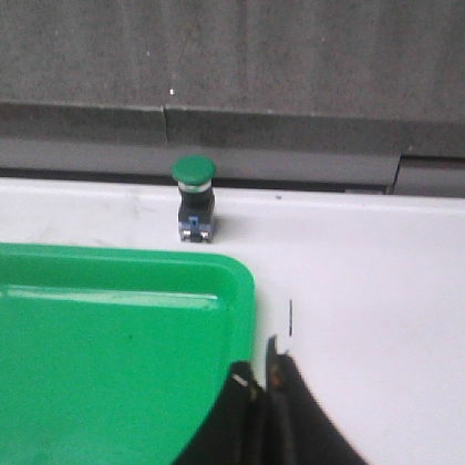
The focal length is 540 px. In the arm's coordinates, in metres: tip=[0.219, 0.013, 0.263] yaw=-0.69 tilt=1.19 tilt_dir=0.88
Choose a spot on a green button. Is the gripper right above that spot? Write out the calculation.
Green button: at (194, 171)
Where the gripper would land: below the picture
Gap right in the picture ≈ -0.057 m
Gap up in the picture ≈ 0.324 m
Picture right, in the arm's axes = (cos(yaw), sin(yaw)) = (cos(-0.69), sin(-0.69)) = (0.771, -0.637)
Picture up, in the arm's axes = (-sin(yaw), cos(yaw)) = (0.637, 0.771)
Move = gap right × picture right + gap up × picture up = -0.057 × (0.771, -0.637) + 0.324 × (0.637, 0.771) = (0.162, 0.286) m
Goal = tip + move = (0.219, 0.013) + (0.162, 0.286) = (0.381, 0.299) m
Length of the move = √(0.162² + 0.286²) = 0.329 m
Lined up (within 0.02 m)? 0.329 ≥ 0.02, so no
